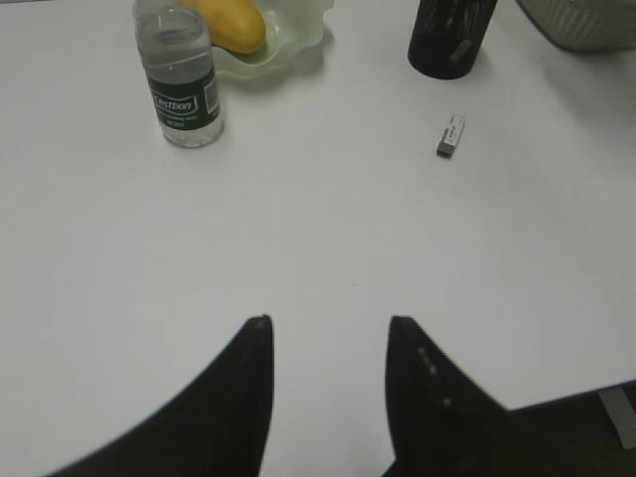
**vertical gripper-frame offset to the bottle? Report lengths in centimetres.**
3.7 centimetres up

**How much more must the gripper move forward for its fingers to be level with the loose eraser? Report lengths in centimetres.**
41.6 centimetres

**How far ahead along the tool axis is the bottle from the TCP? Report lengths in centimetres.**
33.2 centimetres

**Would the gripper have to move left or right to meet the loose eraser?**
right

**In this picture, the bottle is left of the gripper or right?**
left

